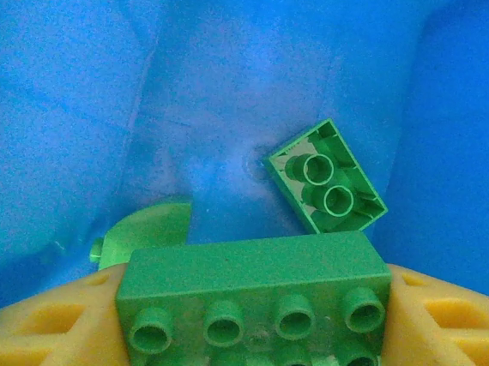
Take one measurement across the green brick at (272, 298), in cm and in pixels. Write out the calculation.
Actual span ~ 6.2 cm
Endpoints: (116, 298), (388, 298)
Span in the image = 388 - 116 = 272 px
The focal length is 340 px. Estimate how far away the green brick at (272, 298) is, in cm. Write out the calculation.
Distance from the camera = focal length * actual span / span in the image = 340 * 6.2 / 272 = 7.8 cm
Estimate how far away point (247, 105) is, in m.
0.161
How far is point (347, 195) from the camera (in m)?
0.144
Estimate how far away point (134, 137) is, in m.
0.152
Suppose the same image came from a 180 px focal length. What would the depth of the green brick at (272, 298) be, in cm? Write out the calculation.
Distance from the camera = focal length * actual span / span in the image = 180 * 6.2 / 272 = 4.1 cm
